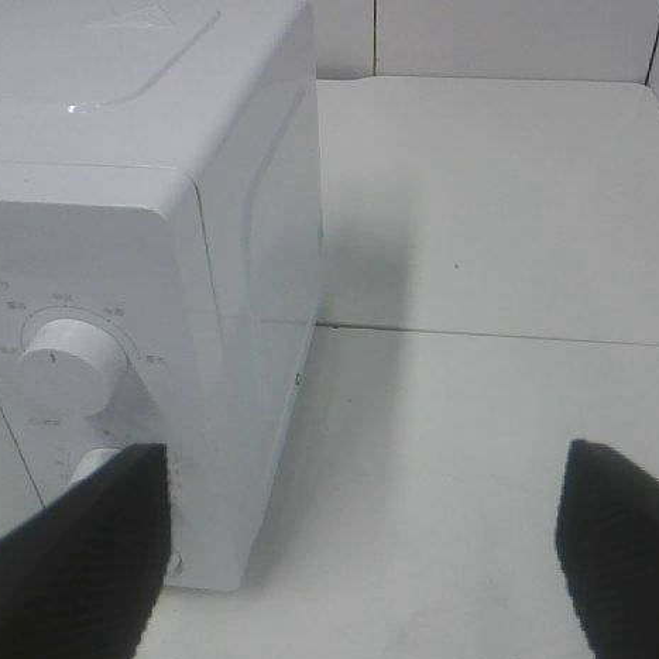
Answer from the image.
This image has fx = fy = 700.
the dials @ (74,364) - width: 4cm
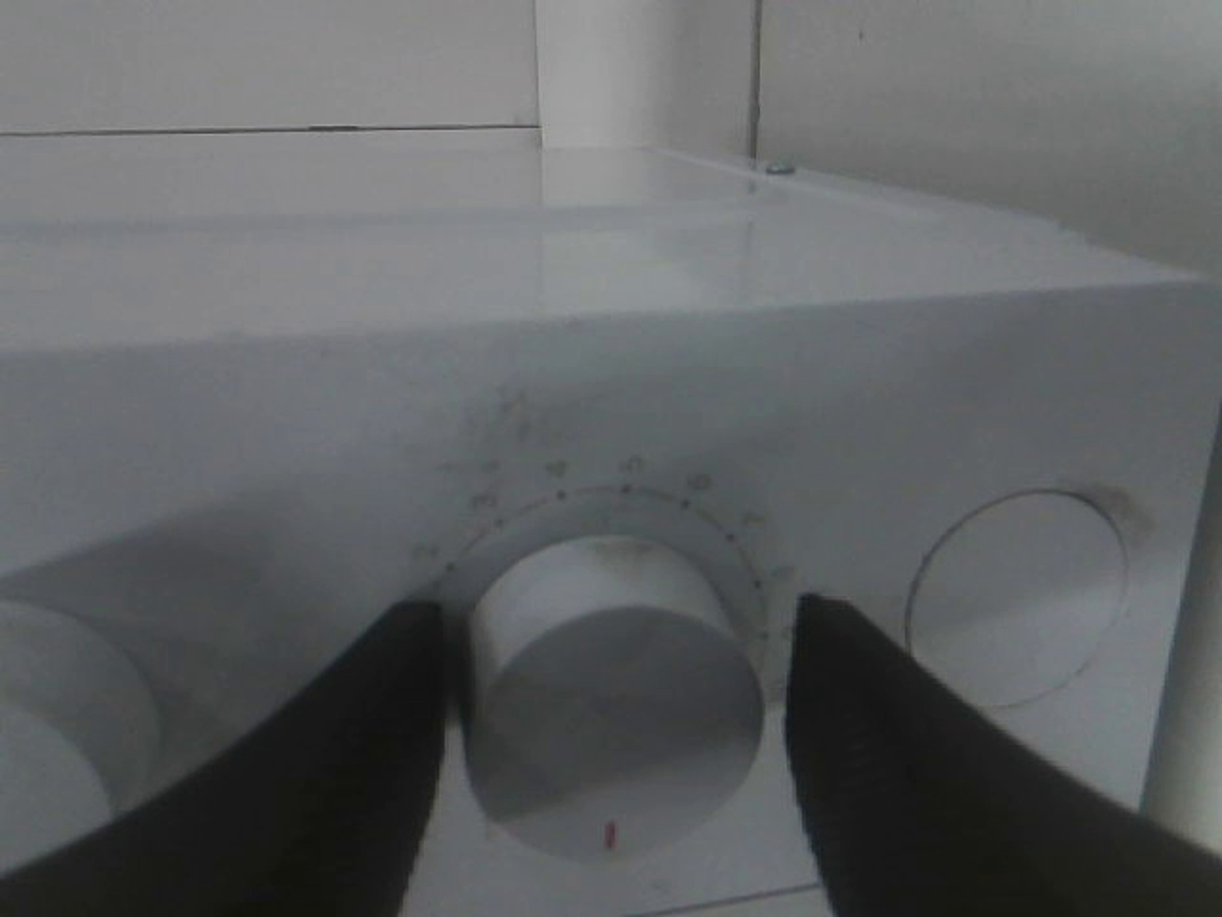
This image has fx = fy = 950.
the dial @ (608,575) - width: 4cm
